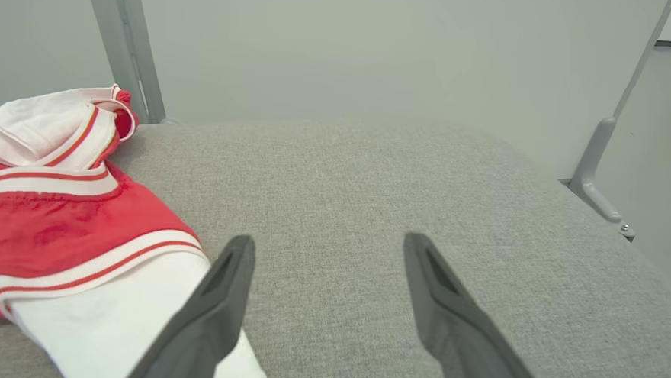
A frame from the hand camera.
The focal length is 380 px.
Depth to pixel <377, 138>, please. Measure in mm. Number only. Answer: 410
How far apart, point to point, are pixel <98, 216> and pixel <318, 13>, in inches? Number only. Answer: 22.4
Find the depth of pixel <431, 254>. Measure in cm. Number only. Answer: 9.4
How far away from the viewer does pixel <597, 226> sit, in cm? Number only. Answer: 31.4
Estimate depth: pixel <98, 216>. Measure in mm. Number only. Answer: 211
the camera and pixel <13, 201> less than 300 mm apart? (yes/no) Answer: Yes
